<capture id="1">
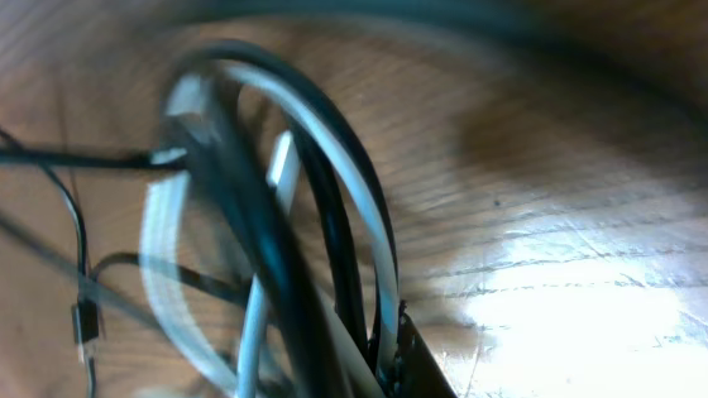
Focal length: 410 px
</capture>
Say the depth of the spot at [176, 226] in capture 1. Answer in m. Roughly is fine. 0.22 m.
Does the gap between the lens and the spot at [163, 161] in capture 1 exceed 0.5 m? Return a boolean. False
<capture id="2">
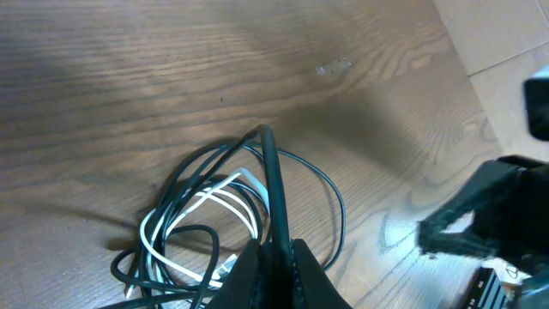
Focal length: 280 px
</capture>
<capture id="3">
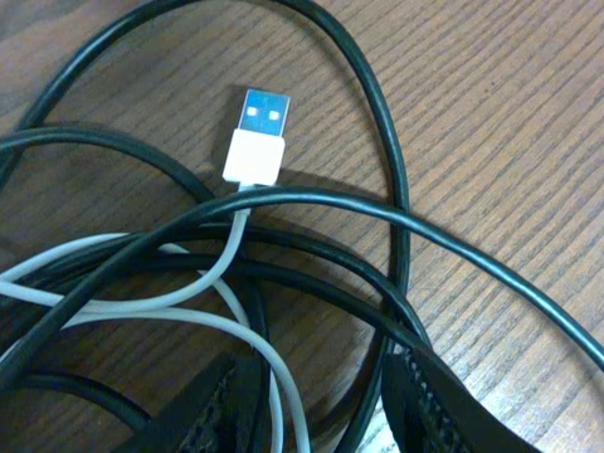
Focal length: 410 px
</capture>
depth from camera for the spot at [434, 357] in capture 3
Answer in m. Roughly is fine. 0.11 m.
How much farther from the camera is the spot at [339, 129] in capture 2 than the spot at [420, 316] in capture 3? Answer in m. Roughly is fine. 0.27 m.
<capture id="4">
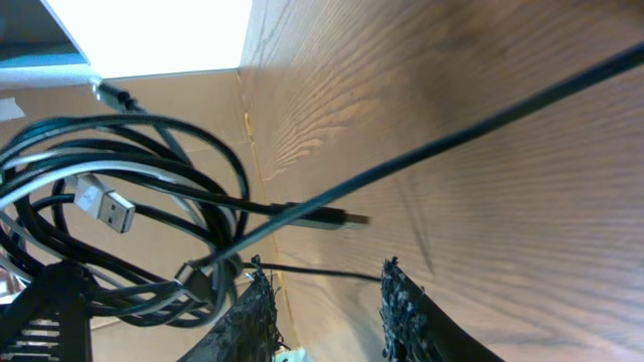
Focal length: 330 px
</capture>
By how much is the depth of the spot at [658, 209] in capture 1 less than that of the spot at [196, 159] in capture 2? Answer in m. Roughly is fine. 0.15 m.
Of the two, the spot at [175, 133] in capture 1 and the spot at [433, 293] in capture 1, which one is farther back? The spot at [175, 133] in capture 1.
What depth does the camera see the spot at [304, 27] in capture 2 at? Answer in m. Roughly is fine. 0.40 m.
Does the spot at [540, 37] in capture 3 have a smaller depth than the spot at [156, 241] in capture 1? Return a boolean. True
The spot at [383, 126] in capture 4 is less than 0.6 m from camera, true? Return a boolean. True
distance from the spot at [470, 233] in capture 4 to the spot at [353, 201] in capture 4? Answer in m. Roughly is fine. 0.18 m.
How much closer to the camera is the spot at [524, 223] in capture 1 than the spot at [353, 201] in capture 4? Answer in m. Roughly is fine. 0.26 m.
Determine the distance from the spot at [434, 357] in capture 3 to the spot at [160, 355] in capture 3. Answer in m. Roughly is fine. 0.08 m.
